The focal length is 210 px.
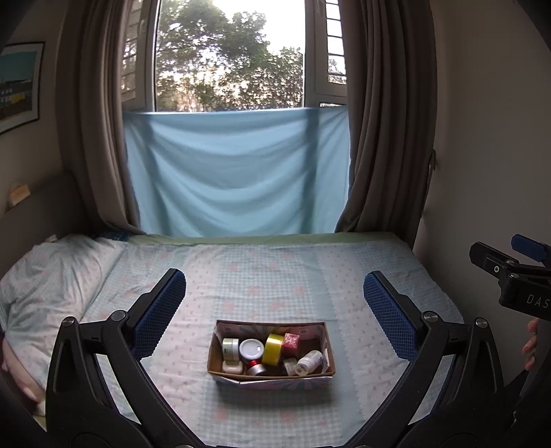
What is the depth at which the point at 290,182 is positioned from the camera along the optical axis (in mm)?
1167

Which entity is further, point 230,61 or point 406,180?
point 406,180

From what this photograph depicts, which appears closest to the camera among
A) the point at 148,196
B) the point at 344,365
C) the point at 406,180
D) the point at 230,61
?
the point at 344,365

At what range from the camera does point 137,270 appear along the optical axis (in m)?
0.795

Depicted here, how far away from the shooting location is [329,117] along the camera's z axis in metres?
1.018

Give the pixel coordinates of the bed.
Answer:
[362, 276]

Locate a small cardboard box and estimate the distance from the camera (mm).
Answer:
(329, 355), 447 mm

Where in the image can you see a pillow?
[45,276]

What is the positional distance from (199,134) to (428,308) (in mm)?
1333

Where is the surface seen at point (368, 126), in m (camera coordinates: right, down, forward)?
(0.406, -0.371, 0.824)

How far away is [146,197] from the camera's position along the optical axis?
3.812 feet

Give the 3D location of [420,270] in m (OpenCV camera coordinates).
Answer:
(0.676, 0.279, 0.802)

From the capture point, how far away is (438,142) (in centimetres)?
83.3

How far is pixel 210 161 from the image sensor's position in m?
1.089

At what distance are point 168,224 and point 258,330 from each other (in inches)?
38.94

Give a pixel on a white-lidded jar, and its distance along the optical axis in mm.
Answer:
(251, 349), 496 mm

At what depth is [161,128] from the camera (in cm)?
97.9

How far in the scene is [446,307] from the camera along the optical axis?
1.902 feet

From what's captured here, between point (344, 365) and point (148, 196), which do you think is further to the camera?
point (148, 196)

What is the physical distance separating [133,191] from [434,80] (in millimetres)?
1779

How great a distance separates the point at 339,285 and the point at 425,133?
33.91 inches

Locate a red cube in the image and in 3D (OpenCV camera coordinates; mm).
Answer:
(291, 345), at (39, 345, 467)

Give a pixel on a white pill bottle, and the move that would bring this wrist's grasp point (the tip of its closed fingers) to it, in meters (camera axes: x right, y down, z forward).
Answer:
(309, 363), offset (0.083, 0.347, 0.299)
